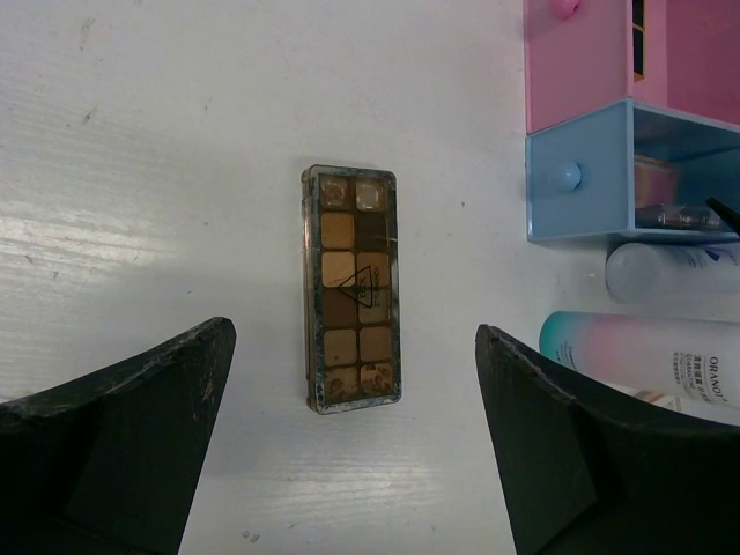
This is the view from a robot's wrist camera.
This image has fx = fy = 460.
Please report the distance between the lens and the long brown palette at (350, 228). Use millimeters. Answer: 246 millimeters.
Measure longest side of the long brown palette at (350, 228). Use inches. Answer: 5.1 inches.
